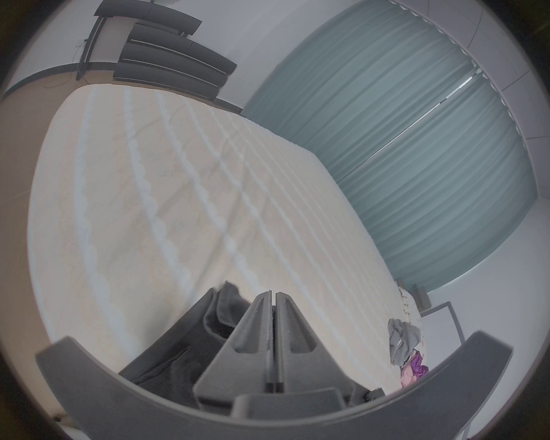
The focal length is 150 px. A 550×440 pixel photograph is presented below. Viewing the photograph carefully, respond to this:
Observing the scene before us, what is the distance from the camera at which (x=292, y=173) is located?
51.3cm

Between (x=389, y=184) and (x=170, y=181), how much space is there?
65.58 inches

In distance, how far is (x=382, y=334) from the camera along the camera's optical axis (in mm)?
380

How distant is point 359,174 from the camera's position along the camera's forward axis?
4.412 ft

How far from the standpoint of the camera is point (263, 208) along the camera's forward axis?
0.289 m

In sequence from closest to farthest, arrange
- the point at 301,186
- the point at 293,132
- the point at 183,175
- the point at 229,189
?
the point at 183,175, the point at 229,189, the point at 301,186, the point at 293,132

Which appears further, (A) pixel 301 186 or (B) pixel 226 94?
(B) pixel 226 94

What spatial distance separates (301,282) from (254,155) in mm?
336

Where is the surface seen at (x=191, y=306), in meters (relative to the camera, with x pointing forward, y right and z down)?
(0.123, -0.081, 0.085)

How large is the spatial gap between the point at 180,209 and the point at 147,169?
75 mm

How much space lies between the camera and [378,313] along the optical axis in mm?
437

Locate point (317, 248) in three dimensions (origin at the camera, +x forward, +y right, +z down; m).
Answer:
(0.359, 0.107, 0.069)

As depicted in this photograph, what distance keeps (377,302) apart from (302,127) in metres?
1.795

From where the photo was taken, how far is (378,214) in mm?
1326

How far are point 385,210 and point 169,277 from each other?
1.688m

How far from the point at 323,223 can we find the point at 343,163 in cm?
125.0

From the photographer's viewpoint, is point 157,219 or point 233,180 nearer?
point 157,219

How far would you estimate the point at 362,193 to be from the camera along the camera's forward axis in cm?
136.7

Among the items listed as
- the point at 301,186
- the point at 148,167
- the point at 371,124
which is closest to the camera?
the point at 148,167

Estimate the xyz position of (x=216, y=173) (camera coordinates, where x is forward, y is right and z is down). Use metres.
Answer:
(0.249, -0.102, -0.084)

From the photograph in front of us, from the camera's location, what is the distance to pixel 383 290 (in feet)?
2.114

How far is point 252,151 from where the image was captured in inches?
15.54

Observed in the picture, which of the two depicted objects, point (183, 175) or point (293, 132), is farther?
point (293, 132)
